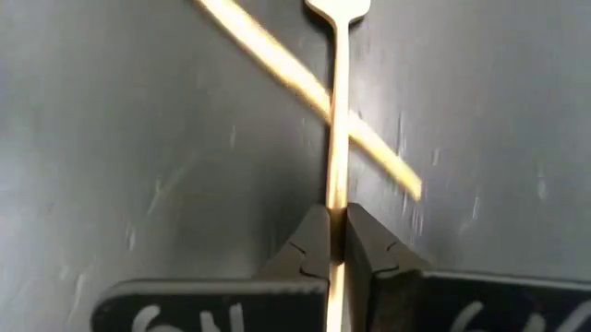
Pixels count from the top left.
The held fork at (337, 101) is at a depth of 11.4 centimeters.
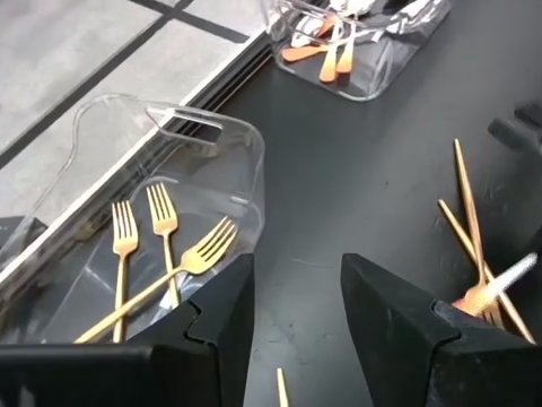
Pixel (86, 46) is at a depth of 190.8 centimeters.
